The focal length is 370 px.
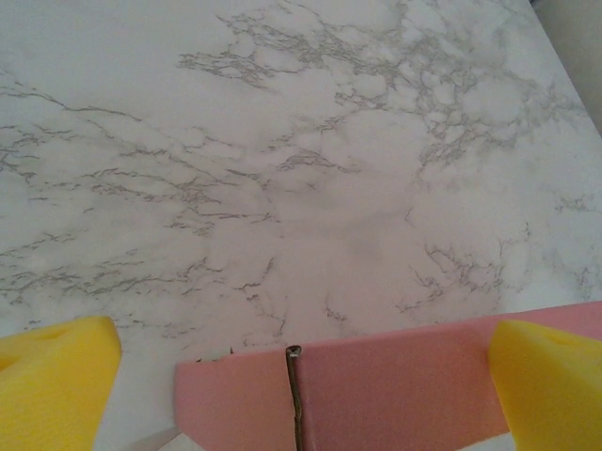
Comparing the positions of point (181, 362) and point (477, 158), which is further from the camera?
point (477, 158)

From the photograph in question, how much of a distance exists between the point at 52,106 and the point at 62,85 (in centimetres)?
1.5

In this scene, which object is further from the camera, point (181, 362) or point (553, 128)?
point (553, 128)

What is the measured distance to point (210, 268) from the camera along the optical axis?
0.200 meters

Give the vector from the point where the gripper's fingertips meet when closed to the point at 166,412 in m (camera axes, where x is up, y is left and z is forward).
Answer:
(-0.058, 0.063, 0.075)

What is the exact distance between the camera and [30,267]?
0.536ft

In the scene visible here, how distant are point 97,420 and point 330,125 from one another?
0.771 feet

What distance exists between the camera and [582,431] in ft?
0.211

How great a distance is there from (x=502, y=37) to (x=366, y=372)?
52.7 centimetres

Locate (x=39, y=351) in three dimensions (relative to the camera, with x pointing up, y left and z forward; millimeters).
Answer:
(-25, 52, 72)

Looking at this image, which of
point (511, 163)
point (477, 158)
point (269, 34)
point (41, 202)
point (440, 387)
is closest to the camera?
point (440, 387)

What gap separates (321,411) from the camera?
0.256ft

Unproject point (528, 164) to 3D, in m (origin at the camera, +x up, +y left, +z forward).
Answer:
(0.063, -0.245, 0.391)

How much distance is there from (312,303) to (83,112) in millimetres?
166

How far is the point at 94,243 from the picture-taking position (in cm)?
17.8

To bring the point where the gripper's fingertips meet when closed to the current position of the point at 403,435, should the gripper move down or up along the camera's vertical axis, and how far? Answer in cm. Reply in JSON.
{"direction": "down", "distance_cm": 1.8}

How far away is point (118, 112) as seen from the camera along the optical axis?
0.671 ft

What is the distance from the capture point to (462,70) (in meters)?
0.390

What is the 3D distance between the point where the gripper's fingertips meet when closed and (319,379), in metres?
0.016

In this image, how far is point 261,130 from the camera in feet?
0.806

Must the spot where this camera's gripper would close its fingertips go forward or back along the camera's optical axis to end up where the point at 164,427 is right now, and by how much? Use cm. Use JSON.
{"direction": "forward", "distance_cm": 7.2}

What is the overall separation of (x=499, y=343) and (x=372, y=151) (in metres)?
0.215

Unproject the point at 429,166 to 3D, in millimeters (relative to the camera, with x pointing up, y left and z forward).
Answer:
(49, -111, 313)

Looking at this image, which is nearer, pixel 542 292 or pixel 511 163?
pixel 542 292

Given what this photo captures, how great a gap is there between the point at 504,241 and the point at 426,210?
0.094 meters

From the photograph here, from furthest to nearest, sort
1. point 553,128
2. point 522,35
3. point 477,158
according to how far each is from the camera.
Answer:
point 522,35
point 553,128
point 477,158

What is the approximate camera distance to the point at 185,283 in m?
0.192
